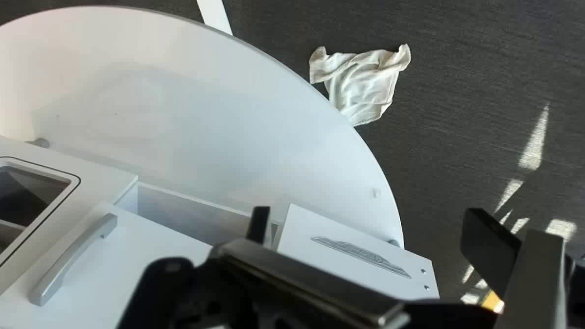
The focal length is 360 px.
Input: How much larger is the depth of the cloth seen at (362, 85) than that of the grey handle seen at (70, 259)? Reply in plain English.
Output: By about 88.3 cm.
Input: depth of the surface at (40, 156)
Reply in plain English.
Output: 56.8 cm from the camera.
Input: depth from camera for the surface at (466, 71)
Reply in plain English.
Output: It's about 118.5 cm away.
Input: The surface at (573, 231) — depth? Reply in plain English.
Output: About 141.6 cm from the camera.
Input: Where along the depth axis is the surface at (563, 234), counting from the camera? Reply in plain English.
Output: It's about 142.9 cm away.
Input: Tell me the distance from the camera to the surface at (290, 66). Reply in plain English.
Output: That's 127.9 cm.
